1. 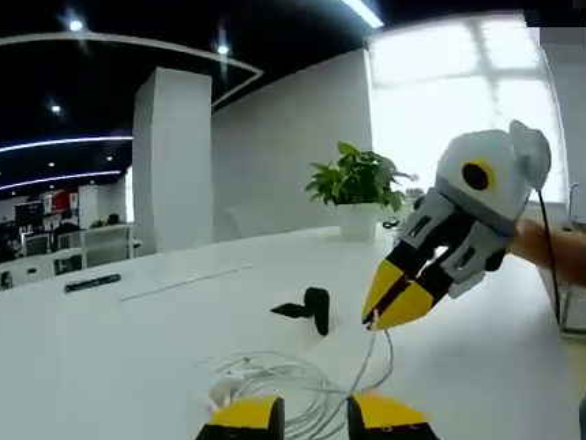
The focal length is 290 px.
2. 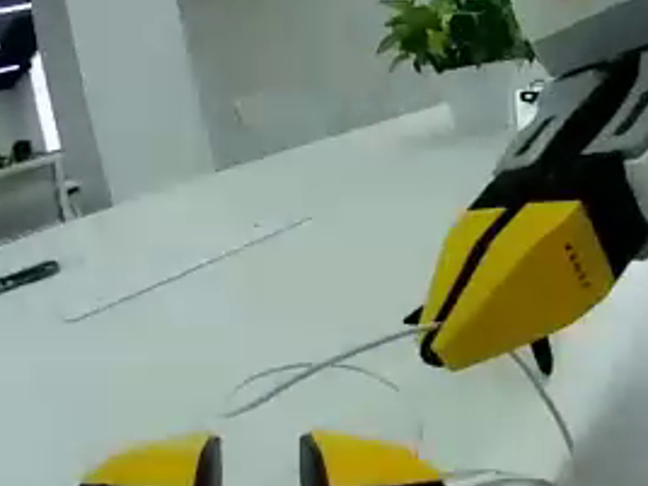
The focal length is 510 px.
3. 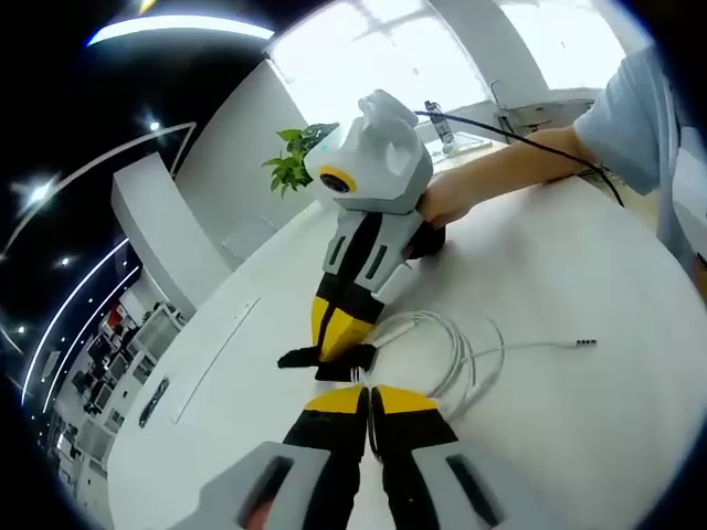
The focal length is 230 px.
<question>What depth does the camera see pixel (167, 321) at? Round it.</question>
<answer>1.4 meters</answer>
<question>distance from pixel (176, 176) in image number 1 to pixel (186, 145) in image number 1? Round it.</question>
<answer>0.3 meters</answer>
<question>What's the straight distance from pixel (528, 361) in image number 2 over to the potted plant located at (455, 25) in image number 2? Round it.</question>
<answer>0.7 meters</answer>
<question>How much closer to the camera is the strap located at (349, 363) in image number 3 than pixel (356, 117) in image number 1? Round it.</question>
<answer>2.3 meters</answer>
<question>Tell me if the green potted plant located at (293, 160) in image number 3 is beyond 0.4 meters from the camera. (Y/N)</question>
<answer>Y</answer>
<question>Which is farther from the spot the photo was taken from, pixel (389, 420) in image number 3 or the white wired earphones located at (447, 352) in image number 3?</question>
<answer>The white wired earphones located at (447, 352) in image number 3</answer>
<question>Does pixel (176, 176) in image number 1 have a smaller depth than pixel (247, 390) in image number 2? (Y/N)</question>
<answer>N</answer>
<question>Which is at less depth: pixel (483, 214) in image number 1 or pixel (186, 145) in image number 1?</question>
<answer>Pixel (483, 214) in image number 1</answer>
